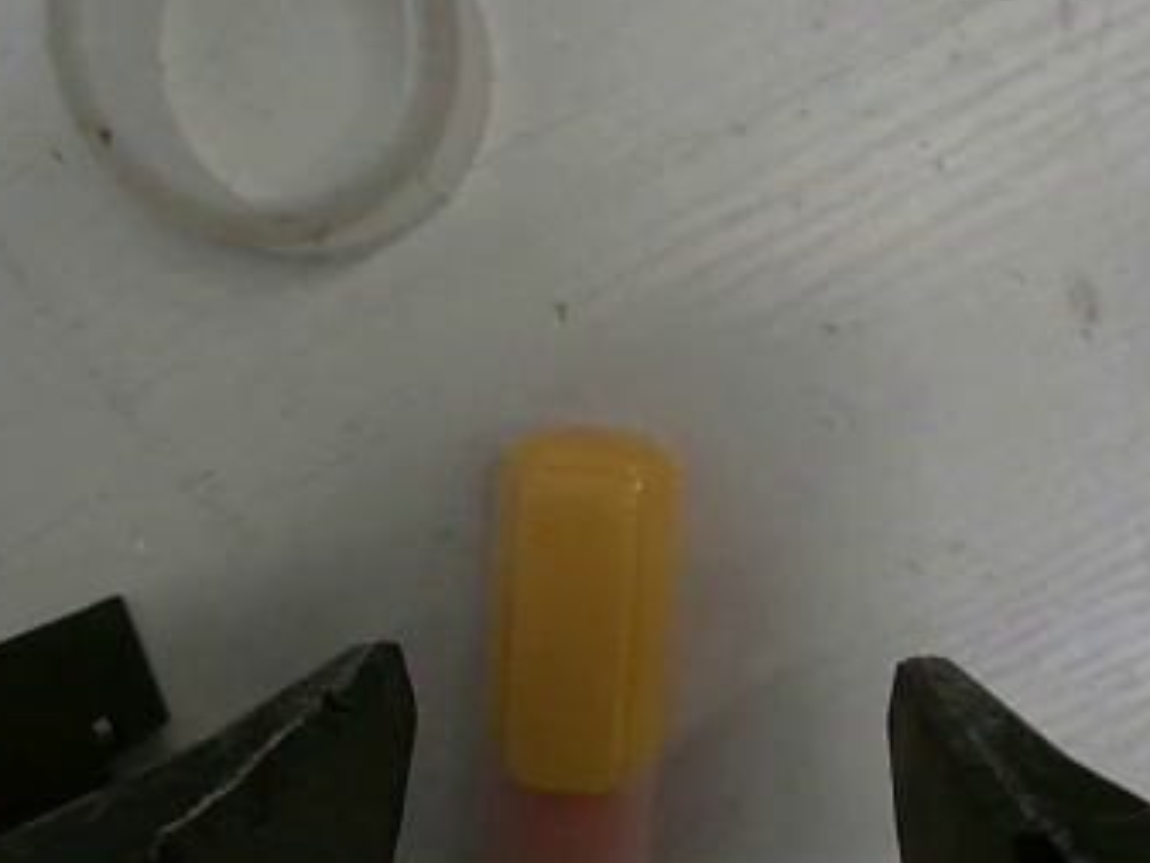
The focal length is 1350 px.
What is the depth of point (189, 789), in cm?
10.1
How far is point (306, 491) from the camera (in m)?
0.18
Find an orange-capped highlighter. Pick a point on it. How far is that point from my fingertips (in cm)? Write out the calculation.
Where the fingertips would meet: pixel (644, 685), depth ≈ 14.9 cm
Orange-capped highlighter: pixel (586, 494), depth ≈ 16.8 cm
Forward = object depth - fingertip depth = 16.8 - 14.9 = 1.9 cm
Right of the fingertips ≈ -0.8 cm
Down from the fingertips ≈ -2.2 cm
Distance = √(forward² + right² + down²) = √(1.9² + (-0.8)² + (-2.2)²) = 3.0 cm
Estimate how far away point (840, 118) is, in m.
0.17
